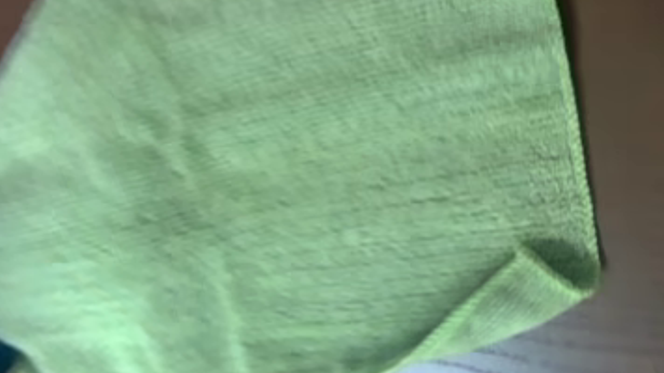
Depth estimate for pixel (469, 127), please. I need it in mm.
About 211 mm.
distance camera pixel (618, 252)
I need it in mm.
About 195 mm.
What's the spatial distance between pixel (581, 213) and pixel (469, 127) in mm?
About 49 mm.
